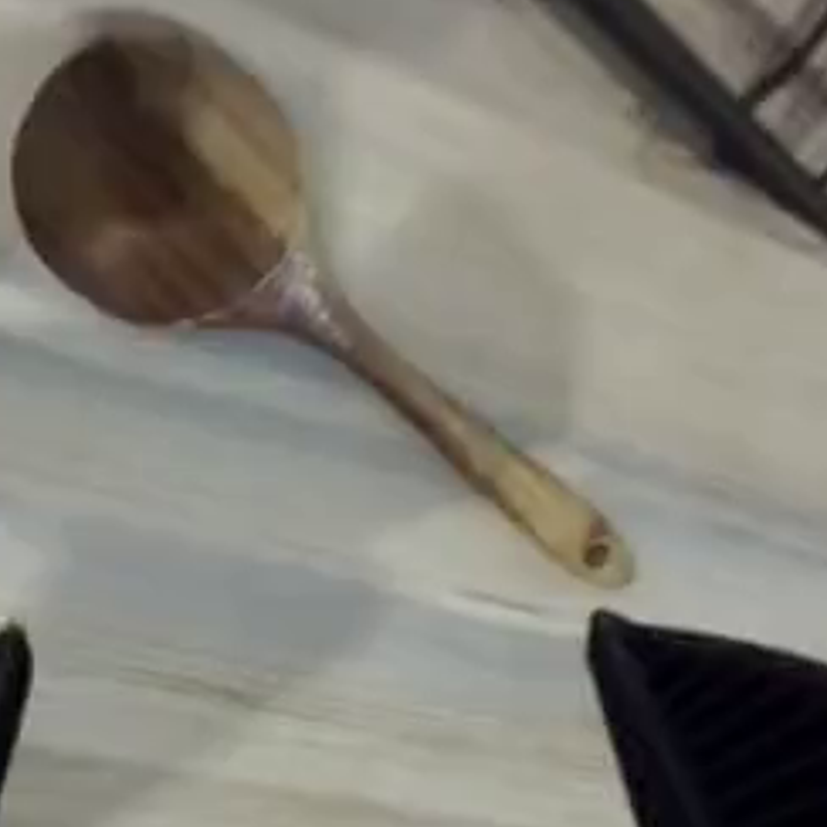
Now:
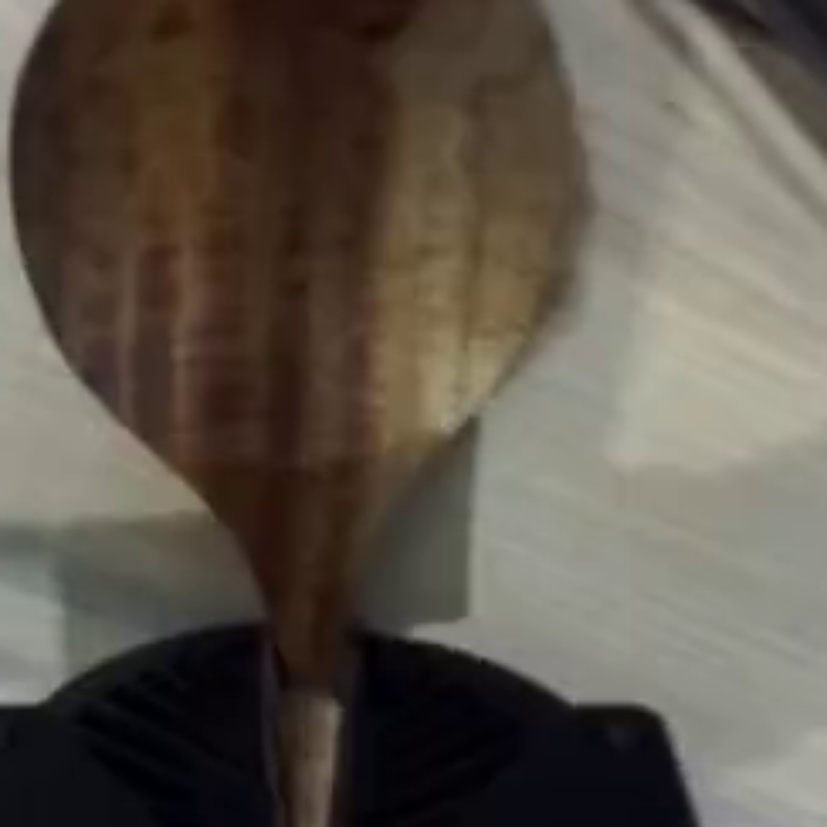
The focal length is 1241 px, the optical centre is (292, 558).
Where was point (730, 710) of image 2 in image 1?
[592, 386]
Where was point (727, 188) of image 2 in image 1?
[534, 65]
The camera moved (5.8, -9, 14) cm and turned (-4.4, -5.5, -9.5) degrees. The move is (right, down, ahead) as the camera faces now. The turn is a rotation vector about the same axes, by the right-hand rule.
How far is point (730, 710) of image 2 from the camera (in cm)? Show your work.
Match in image 1: (592, 386)
Lens distortion: small
Corrected for the turn = (592, 386) rotated by (4.4, 5.5, 9.5) degrees = (759, 346)
Parallax in y = 346 - 710 = -364 px
Pixels from centre = 346 - 558 = -212 px
Depth = (focal length * move down - pixels from centre * move ahead) / parallax = (1241 * (-9) - (-212) * 14) / (-364) = (-11169 - (-2968)) / (-364) = -8201 / (-364) = 22.5 cm
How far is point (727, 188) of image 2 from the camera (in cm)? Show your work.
Match in image 1: (534, 65)
Lens distortion: small
Corrected for the turn = (534, 65) rotated by (4.4, 5.5, 9.5) degrees = (763, -4)
Parallax in y = -4 - 188 = -192 px
Pixels from centre = -4 - 558 = -562 px
Depth = (focal length * move down - pixels from centre * move ahead) / parallax = (1241 * (-9) - (-562) * 14) / (-192) = (-11169 - (-7868)) / (-192) = -3301 / (-192) = 17.2 cm
